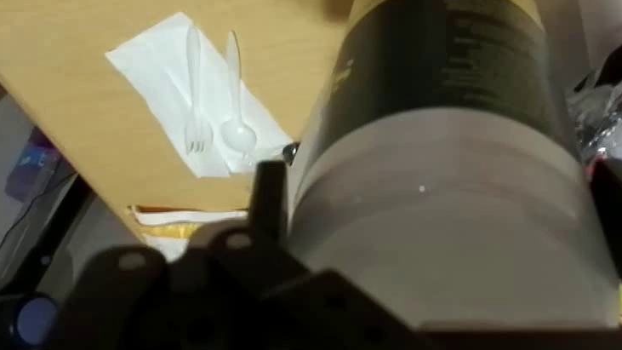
the surface at <581, 9> camera depth - 0.40 meters
farther item, the surface at <596, 212> vs the surface at <155, 326> - The surface at <596, 212>
camera-nearest of the surface at <156, 21> and the surface at <402, 197> - The surface at <402, 197>
the surface at <497, 20> camera depth - 0.18 meters
